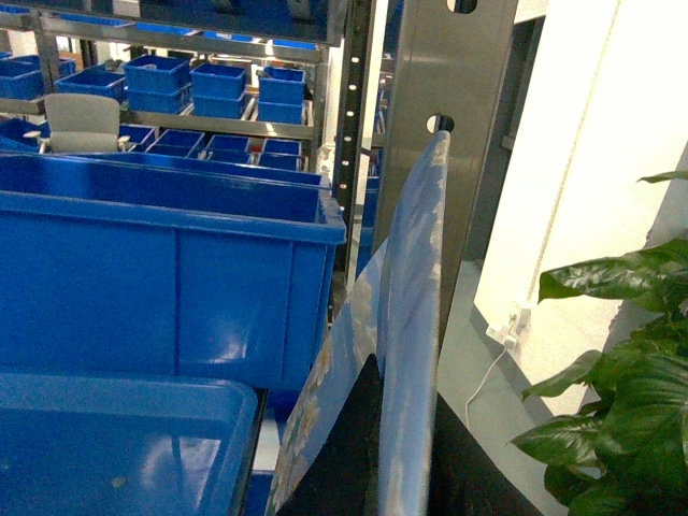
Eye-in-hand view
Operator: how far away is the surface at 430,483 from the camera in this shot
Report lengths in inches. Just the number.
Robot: 2.6
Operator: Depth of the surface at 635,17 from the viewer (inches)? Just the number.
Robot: 45.6
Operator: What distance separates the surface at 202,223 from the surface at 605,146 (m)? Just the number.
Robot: 1.274
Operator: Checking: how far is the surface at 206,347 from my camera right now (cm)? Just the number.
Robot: 40.2
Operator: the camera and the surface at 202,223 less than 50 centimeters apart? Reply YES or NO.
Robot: YES.
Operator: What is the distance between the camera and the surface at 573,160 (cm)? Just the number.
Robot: 138.1
